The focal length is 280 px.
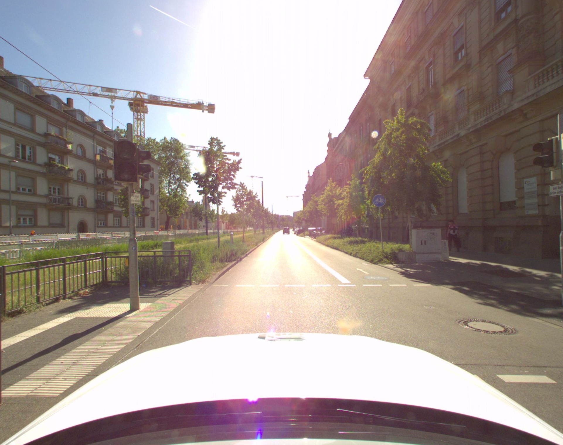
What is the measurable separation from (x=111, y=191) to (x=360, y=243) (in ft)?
121

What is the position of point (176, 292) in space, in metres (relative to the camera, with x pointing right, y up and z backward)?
(-2.57, -1.69, -6.89)

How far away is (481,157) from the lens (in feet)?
49.2

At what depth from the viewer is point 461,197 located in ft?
57.3

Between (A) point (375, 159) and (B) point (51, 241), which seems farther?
(B) point (51, 241)

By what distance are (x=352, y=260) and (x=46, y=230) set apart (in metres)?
32.3

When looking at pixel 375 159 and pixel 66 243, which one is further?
pixel 66 243

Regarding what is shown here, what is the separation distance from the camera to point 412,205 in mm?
13013

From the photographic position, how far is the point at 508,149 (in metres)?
13.7

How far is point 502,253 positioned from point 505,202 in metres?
2.71

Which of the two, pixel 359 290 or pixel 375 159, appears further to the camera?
pixel 375 159

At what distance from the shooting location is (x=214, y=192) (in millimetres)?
15100

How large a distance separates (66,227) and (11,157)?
9114 millimetres

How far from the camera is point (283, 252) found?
1880cm

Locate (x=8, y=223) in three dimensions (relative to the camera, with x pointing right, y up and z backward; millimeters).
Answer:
(-24942, -63, -25476)

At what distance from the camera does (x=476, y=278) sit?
8.22 meters

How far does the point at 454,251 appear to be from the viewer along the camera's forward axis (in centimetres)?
1541

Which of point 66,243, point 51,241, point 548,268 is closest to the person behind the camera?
point 548,268

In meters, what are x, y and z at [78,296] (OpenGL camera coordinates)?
(-4.81, -1.73, -6.63)

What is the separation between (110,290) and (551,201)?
15.9 meters

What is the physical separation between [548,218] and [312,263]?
373 inches

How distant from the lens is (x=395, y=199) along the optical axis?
1291 centimetres

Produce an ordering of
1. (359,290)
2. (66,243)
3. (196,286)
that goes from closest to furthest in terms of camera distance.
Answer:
(359,290) < (196,286) < (66,243)
